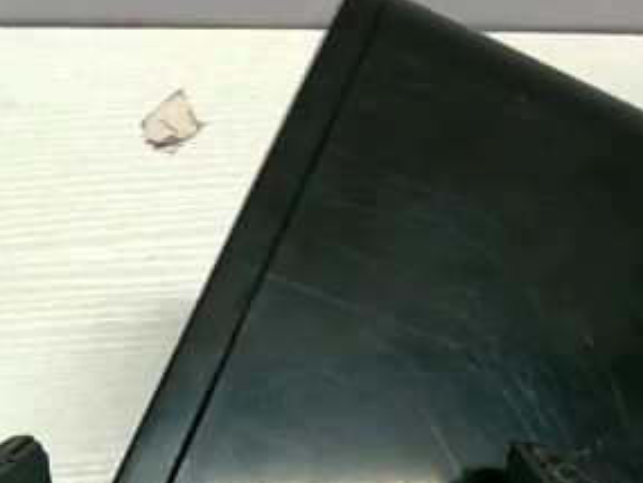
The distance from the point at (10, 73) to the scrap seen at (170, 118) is sixty-eight millimetres.
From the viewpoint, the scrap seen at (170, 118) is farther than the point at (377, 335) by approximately two hundred thirty-five millimetres.
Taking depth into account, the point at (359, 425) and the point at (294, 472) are fourteen millimetres apart.
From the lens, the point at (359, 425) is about one hundred forty millimetres away.
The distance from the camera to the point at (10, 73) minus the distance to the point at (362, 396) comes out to two hundred thirty-three millimetres.
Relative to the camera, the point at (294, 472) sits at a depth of one hundred thirty-four millimetres.
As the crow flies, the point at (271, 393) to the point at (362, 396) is fifteen millimetres.
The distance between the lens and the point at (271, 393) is one hundred thirty-eight millimetres.
